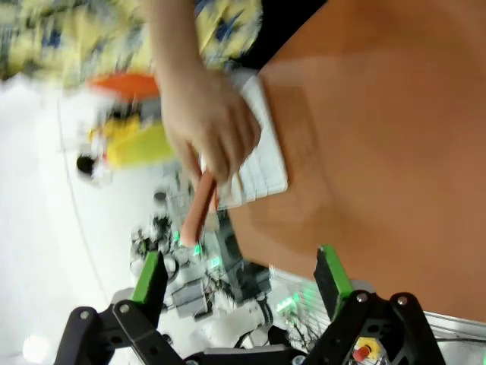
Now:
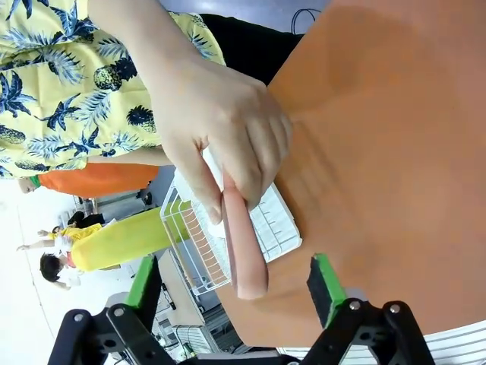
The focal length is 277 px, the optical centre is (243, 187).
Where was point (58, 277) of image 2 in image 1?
[92, 177]
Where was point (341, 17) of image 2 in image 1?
[341, 12]
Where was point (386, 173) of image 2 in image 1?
[352, 157]
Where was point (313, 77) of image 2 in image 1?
[312, 57]
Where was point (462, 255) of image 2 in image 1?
[395, 244]
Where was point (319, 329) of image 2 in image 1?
[293, 259]
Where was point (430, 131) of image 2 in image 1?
[391, 137]
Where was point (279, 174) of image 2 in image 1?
[279, 127]
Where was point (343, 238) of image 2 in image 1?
[317, 194]
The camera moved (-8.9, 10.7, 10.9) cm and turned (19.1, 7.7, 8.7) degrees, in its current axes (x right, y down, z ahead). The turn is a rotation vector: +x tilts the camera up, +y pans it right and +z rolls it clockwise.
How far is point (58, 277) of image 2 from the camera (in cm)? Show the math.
Match in image 1: (92, 177)
Lens distortion: too large to triangulate
Depth by eye ≈ 195.2 cm
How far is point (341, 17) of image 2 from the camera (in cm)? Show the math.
Match in image 1: (341, 12)
Lens distortion: too large to triangulate
Depth by eye ≈ 37.7 cm
